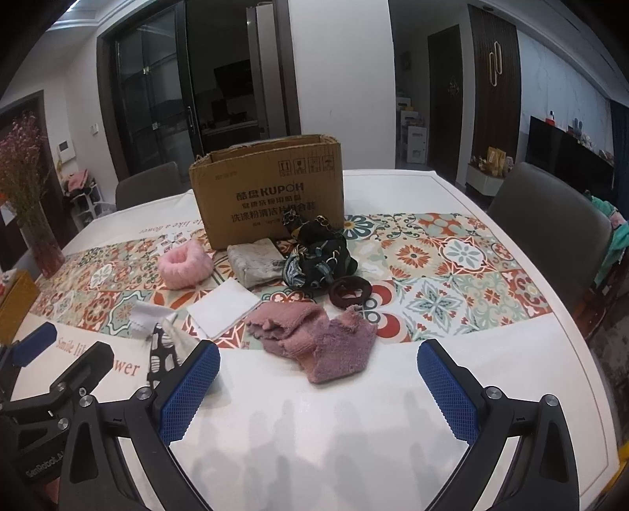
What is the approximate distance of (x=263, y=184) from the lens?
13.16 inches

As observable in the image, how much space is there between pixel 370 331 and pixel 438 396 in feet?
0.492

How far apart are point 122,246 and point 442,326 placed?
70.2 centimetres

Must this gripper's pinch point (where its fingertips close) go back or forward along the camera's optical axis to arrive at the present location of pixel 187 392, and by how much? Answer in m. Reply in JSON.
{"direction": "back", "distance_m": 0.055}

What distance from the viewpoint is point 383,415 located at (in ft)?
0.589

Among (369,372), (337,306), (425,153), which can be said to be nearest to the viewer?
(369,372)

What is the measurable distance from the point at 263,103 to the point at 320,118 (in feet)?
1.627

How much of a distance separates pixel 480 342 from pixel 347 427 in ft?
0.563

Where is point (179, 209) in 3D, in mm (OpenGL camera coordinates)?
(-394, 174, -593)

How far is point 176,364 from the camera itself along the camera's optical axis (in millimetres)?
181

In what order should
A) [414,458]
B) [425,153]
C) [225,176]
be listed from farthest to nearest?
[425,153] > [225,176] > [414,458]

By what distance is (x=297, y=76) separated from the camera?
1080mm

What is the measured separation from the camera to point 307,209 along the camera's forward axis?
0.373 meters

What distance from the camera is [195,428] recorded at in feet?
0.566

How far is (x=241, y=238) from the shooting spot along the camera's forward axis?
0.385m

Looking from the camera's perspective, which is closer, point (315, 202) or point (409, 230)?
point (315, 202)

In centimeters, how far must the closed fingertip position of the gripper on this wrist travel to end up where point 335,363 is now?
9.2

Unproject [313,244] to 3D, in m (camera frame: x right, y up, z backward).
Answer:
(-0.006, 0.032, -0.294)

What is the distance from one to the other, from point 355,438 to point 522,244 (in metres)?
0.556

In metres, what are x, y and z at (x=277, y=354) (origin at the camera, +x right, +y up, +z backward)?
(-0.042, -0.085, -0.235)

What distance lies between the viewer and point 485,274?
300 mm

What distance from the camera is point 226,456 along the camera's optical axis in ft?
0.506

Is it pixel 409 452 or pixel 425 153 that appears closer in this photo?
pixel 409 452

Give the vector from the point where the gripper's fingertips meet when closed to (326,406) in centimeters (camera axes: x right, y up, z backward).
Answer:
(0.6, -8.5, -6.3)

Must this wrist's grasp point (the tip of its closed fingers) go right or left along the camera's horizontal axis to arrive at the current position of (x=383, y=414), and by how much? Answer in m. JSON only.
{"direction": "right", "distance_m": 0.056}

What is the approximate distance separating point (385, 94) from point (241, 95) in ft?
9.208

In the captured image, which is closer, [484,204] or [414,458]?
[414,458]
